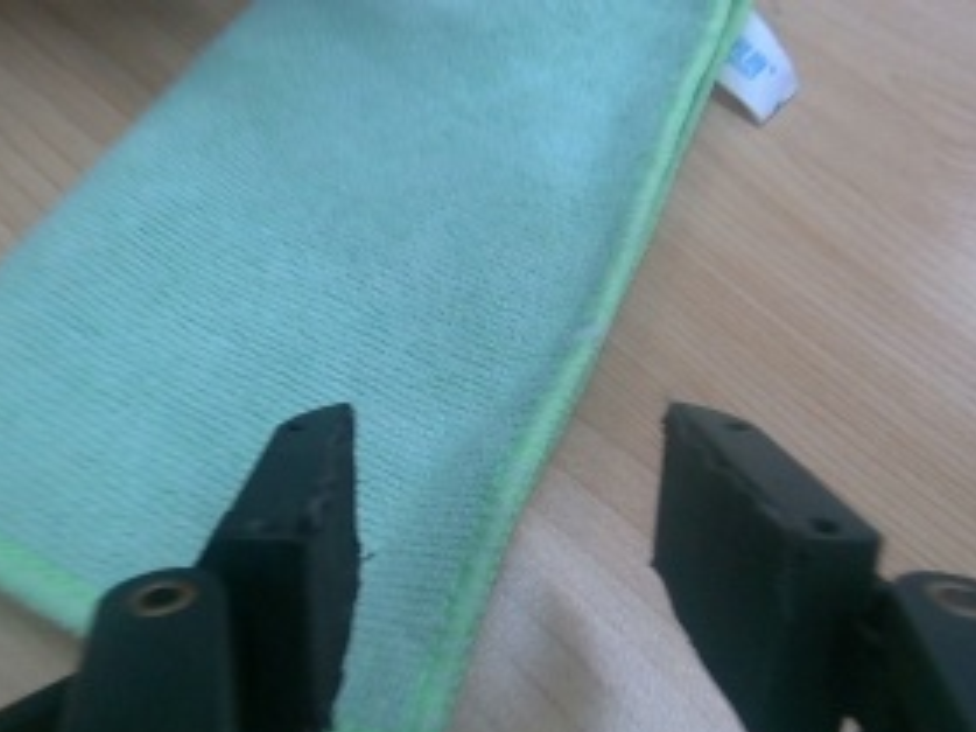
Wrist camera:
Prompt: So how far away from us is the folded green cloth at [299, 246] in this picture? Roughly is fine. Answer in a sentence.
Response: The distance between the lens and the folded green cloth at [299, 246] is 18 cm.

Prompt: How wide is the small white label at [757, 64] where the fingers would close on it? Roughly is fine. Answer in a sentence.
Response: The true width of the small white label at [757, 64] is 2 cm.

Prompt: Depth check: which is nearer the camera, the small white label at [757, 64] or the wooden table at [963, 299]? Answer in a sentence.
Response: Of the small white label at [757, 64] and the wooden table at [963, 299], the camera is closer to the wooden table.

